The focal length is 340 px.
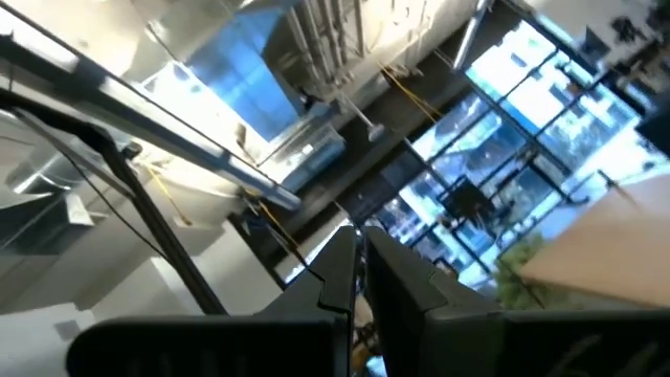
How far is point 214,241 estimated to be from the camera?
3566mm

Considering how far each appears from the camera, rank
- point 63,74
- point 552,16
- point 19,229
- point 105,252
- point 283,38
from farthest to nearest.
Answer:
point 552,16, point 105,252, point 283,38, point 19,229, point 63,74

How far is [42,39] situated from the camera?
1.215m

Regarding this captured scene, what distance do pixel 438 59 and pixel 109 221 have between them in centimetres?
368.2

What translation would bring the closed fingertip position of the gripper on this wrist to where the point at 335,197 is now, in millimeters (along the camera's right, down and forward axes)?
(33, 90, 3856)

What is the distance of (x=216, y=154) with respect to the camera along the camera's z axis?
91.04 inches

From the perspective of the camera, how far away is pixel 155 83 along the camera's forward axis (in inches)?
79.14

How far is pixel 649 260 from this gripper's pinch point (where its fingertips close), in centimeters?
28.3

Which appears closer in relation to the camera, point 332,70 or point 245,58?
point 245,58

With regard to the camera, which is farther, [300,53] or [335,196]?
[335,196]

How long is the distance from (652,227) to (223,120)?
263.8 cm

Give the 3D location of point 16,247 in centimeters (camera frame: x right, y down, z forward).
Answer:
(-187.4, 35.5, 200.8)

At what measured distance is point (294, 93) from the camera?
118.92 inches

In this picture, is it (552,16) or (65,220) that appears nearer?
(65,220)

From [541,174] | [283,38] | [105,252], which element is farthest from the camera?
[541,174]

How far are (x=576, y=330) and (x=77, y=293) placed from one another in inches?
136.90

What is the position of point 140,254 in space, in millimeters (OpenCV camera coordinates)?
(-1673, 587, 2974)

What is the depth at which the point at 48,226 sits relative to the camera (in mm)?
2076

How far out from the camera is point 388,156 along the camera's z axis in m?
3.903

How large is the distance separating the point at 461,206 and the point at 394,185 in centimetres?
74.0

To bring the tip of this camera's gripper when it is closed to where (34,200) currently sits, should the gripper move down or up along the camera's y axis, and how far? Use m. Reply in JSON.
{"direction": "down", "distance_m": 0.055}

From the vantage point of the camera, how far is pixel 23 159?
1.792 meters

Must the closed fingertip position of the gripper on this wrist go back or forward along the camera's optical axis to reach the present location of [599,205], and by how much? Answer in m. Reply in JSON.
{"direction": "forward", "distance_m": 0.329}

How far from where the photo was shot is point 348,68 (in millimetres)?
3238

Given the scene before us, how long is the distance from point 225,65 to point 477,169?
2.678m

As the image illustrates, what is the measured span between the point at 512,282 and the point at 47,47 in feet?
5.390

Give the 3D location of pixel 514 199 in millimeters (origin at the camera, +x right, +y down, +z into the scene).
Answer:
(1836, 116, 3412)
